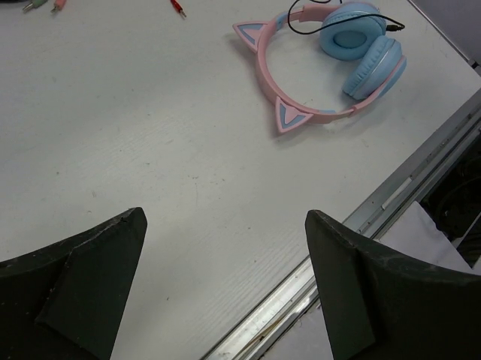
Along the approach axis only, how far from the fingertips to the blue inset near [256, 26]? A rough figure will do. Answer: 35 centimetres.
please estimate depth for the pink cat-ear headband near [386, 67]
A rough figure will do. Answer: 38 centimetres.
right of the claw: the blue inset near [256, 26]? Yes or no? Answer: Yes.
